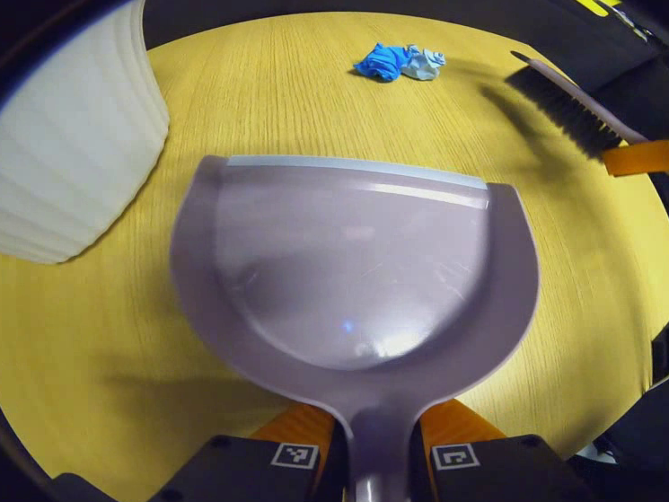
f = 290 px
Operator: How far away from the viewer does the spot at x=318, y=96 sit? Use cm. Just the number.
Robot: 22.5
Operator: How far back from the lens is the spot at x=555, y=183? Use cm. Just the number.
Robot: 22.1
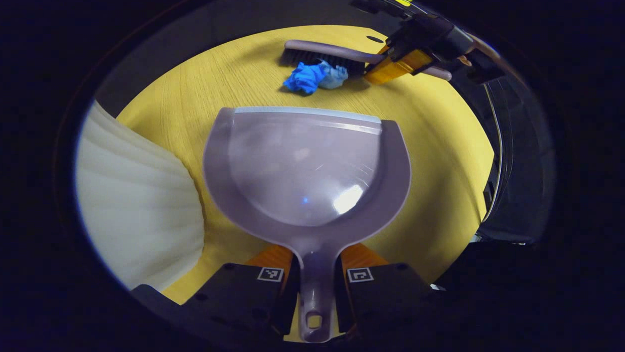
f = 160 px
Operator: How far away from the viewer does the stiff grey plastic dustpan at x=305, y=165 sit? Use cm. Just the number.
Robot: 16.6
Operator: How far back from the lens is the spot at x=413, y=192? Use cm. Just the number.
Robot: 20.3
